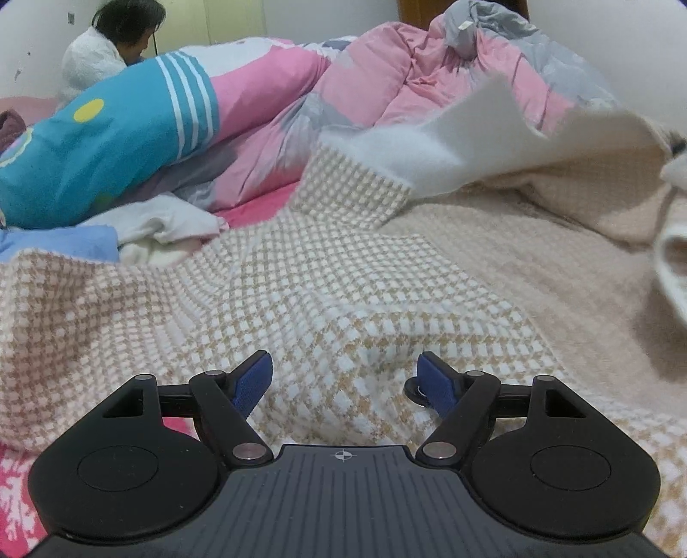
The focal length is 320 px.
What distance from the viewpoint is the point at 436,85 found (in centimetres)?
57.4

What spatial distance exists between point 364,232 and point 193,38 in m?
1.931

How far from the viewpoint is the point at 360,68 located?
558mm

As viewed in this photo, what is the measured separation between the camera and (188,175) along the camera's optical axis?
1.520ft

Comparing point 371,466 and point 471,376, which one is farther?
point 471,376

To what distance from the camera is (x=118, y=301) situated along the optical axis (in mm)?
222

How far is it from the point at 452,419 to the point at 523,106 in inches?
24.54

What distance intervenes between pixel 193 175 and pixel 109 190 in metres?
0.145

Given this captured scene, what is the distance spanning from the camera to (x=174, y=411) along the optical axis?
8.6cm

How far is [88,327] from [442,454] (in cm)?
26.5

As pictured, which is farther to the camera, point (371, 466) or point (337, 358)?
point (337, 358)

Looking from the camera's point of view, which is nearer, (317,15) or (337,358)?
(337,358)

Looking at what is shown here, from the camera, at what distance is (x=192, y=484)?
0.048m

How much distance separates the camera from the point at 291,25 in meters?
1.665

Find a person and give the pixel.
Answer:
[107, 47]

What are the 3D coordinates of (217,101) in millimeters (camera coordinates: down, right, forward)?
(-286, -206, 423)

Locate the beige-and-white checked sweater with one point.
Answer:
(326, 301)

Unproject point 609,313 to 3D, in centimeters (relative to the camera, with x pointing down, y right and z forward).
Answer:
(2.3, 19.8, 18.3)

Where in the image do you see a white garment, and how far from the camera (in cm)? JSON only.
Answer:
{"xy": [168, 219], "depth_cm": 35.4}

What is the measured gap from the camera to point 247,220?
437 mm
